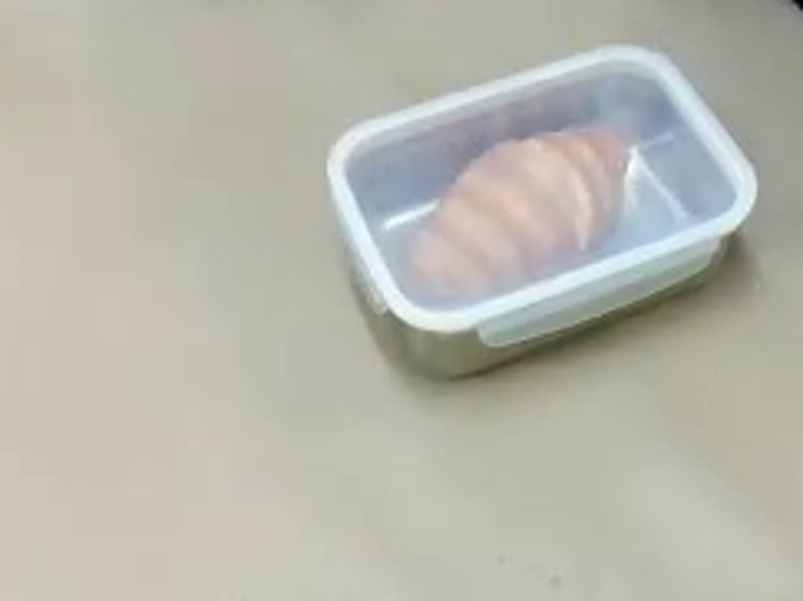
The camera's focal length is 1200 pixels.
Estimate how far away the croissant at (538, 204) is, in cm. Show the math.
Actual size ≈ 12.1 cm
Opposite edges: (410, 247), (623, 176)
Apparent size = sqrt((623 - 410)^2 + (247 - 176)^2) = 225 px
Distance = focal length * actual size / apparent size = 1200 * 12.1 / 225 = 64.5 cm
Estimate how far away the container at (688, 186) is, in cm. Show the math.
Actual size ≈ 19.7 cm
Opposite edges: (356, 268), (735, 142)
Apparent size = sqrt((735 - 356)^2 + (268 - 142)^2) = 399 px
Distance = focal length * actual size / apparent size = 1200 * 19.7 / 399 = 59.2 cm
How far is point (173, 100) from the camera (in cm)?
68.5
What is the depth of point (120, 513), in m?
0.532
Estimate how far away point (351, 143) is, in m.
0.585
